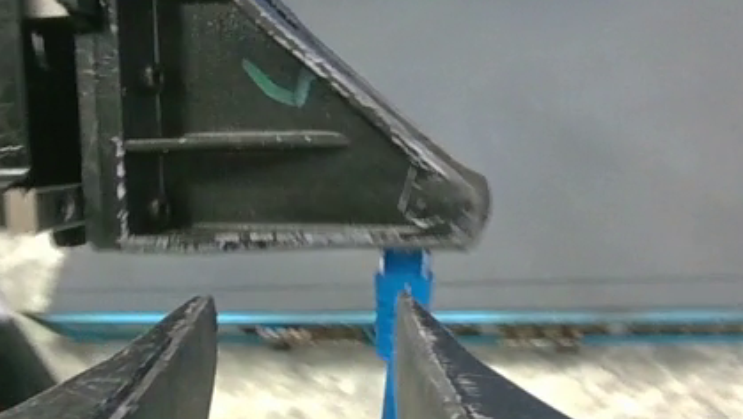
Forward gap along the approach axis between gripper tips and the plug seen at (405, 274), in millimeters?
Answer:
18 millimeters along the approach axis.
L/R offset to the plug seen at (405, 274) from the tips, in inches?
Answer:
1.0 inches right, roughly.
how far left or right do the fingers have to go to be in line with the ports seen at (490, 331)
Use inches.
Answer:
Around 3.7 inches right.
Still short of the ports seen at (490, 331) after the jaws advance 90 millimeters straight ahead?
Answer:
Yes.
